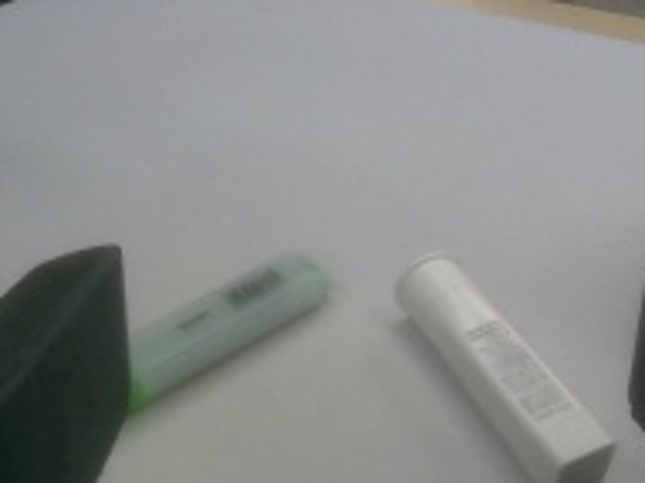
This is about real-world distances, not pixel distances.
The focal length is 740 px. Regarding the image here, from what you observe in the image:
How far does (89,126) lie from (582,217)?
0.259m

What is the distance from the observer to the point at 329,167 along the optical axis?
0.354 metres

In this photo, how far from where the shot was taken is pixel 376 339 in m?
0.260

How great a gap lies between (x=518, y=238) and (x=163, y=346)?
0.150 metres

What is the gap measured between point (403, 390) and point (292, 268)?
0.200 ft

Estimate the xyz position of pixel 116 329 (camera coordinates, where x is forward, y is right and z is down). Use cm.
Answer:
(9.0, -2.5, 1.1)

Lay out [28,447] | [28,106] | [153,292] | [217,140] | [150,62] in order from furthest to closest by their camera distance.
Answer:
1. [150,62]
2. [28,106]
3. [217,140]
4. [153,292]
5. [28,447]

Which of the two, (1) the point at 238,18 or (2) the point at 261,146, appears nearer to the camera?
(2) the point at 261,146

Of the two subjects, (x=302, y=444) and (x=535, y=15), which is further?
(x=535, y=15)

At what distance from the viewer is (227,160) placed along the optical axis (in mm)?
363

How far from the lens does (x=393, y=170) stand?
0.347 meters

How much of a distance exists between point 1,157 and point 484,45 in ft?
0.950

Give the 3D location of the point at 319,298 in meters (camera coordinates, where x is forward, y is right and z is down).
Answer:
(0.269, -0.001, 0.021)

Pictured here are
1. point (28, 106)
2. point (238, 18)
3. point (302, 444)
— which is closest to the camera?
point (302, 444)

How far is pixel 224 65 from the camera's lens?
45.4cm

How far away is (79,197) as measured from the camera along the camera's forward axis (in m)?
0.344

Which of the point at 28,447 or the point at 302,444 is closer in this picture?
the point at 28,447

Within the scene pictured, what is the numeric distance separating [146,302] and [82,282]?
0.202 m

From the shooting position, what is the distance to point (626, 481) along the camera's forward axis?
0.209m

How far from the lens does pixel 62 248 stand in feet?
1.026

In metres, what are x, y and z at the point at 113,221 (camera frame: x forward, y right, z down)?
(0.327, -0.094, -0.009)

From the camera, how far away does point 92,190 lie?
34.9cm

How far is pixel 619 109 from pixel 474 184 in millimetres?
108
